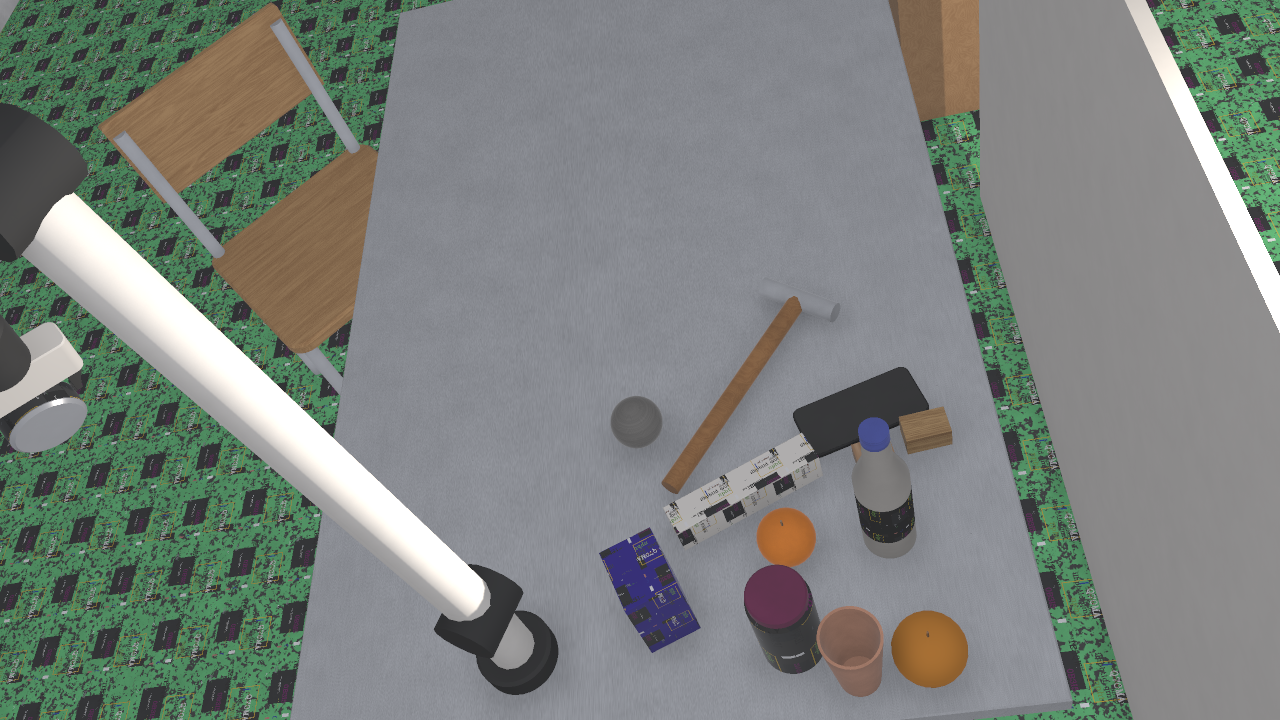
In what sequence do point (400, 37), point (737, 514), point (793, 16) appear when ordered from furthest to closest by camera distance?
point (400, 37) → point (793, 16) → point (737, 514)

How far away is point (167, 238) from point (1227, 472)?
9.628ft

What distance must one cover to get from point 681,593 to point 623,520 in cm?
20.2

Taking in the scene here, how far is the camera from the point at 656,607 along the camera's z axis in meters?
1.184

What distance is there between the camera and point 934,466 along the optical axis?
130.5 centimetres

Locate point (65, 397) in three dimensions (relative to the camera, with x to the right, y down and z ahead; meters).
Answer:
(-0.628, 0.041, 1.214)

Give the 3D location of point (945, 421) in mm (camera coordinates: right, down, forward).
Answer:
(358, 72, 1300)

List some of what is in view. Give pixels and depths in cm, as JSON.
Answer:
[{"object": "cup", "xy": [852, 647], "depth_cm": 118.0}, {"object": "jar", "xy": [783, 618], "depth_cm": 109.5}]

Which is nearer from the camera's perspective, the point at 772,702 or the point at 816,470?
the point at 772,702

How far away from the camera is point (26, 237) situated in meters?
0.704

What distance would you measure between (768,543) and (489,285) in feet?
2.085

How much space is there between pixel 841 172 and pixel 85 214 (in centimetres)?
110.5

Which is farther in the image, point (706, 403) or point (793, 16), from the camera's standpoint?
point (793, 16)

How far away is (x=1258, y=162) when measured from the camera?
2456 mm

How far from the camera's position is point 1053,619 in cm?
200.0

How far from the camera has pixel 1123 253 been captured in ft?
4.661

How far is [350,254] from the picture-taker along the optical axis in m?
2.332

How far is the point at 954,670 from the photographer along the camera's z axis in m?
1.117
